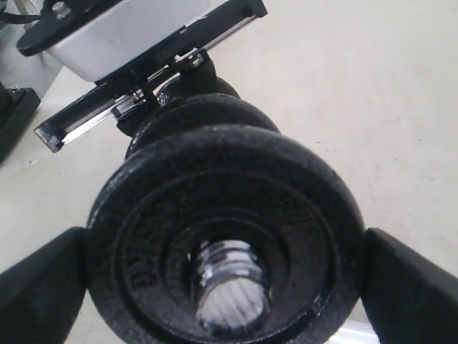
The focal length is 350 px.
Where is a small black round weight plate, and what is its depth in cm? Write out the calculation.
Location: (247, 184)
Edge pixels: (87, 234), (363, 234)
Size in the image = 363 - 87 = 276 px
Real size ≈ 7.6 cm
Depth = focal length * real size / size in the image = 350 * 7.6 / 276 = 9.6 cm
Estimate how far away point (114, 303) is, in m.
0.100
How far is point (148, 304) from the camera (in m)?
0.101
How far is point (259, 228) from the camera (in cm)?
9.5
